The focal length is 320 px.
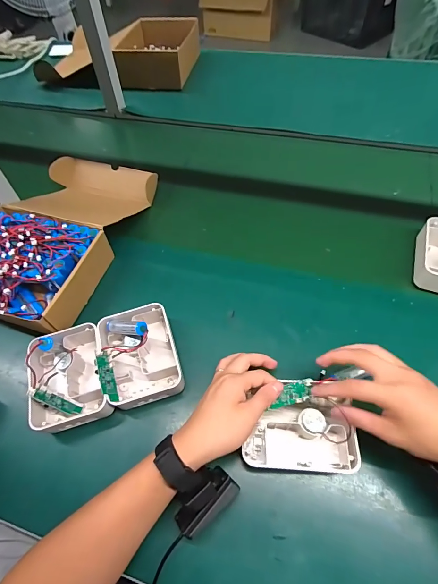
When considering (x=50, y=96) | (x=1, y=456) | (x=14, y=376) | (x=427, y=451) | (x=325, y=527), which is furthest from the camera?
(x=50, y=96)

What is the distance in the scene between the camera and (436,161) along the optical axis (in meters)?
0.677

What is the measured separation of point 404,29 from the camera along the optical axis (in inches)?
48.01

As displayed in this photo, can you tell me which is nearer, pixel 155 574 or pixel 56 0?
pixel 155 574

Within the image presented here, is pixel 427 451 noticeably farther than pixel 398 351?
No

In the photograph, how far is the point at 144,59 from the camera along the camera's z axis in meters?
0.843

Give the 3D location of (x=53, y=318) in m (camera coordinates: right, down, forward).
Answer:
(-0.233, 0.038, 0.440)

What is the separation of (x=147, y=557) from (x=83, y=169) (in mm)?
685

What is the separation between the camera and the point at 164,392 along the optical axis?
1.340ft

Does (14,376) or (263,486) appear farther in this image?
(14,376)

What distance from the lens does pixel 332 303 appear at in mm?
494

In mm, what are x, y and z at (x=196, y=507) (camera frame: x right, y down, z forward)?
(-24, 225, 325)

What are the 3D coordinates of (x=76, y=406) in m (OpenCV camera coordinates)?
(-0.189, 0.153, 0.412)

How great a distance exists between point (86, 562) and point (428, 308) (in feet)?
1.745

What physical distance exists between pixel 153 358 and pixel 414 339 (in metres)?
0.370

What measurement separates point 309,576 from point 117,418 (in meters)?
0.280

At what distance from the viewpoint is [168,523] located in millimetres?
331

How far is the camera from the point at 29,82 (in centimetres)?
92.7

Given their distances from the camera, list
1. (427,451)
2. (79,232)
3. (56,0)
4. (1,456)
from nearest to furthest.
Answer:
1. (427,451)
2. (1,456)
3. (79,232)
4. (56,0)

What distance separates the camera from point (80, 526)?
0.979ft

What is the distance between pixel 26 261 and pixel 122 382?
0.769ft

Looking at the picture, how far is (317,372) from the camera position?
44.0cm

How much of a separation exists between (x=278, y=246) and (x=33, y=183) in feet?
1.588
